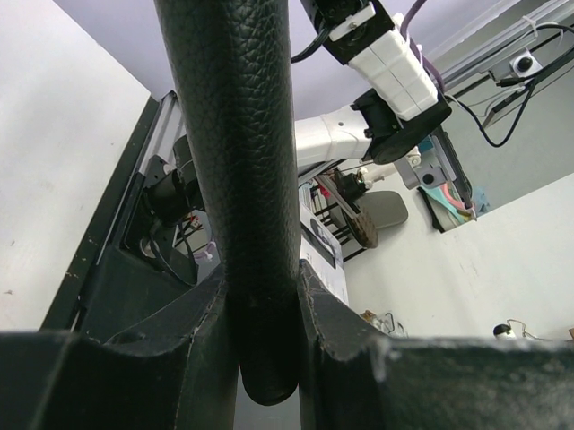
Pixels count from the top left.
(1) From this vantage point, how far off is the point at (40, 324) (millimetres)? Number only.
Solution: 357
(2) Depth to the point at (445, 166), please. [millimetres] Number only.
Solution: 638
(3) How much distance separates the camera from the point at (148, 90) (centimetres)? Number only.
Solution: 70.0
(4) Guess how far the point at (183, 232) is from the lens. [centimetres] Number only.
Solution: 57.7
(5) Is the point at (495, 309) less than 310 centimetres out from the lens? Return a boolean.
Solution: true
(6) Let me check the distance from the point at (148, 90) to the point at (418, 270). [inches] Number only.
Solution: 88.4
